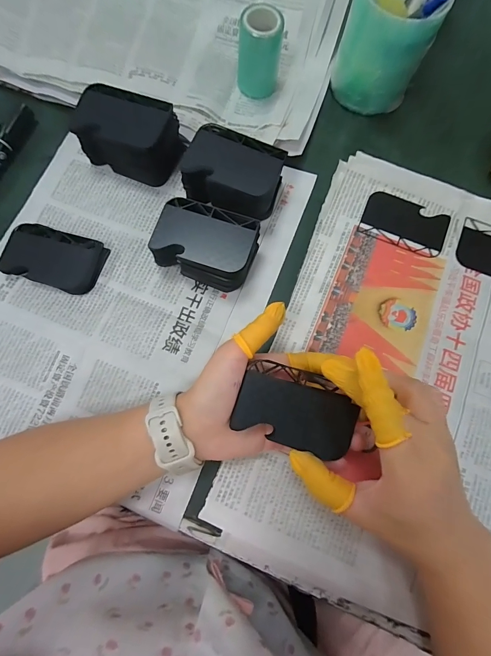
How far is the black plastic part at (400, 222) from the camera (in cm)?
32.3
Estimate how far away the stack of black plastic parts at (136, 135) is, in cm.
31.6
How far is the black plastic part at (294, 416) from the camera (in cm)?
23.4
